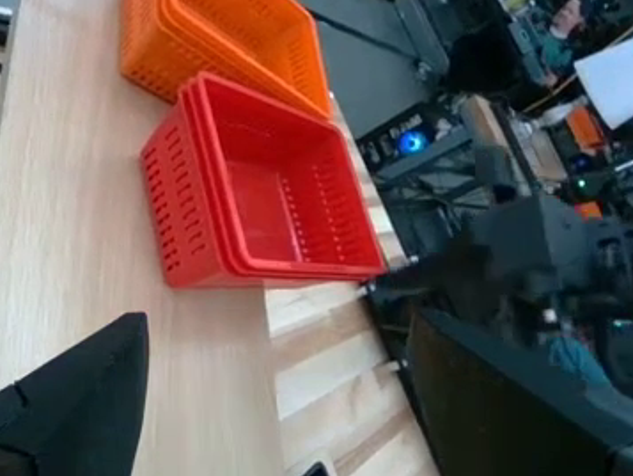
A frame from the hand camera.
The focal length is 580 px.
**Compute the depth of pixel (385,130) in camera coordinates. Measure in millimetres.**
2748

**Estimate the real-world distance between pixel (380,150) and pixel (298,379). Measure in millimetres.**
2178

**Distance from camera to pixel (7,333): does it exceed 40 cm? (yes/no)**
no

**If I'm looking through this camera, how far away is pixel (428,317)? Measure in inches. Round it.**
4

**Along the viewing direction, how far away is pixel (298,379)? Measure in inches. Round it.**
25

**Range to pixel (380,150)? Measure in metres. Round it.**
2.72

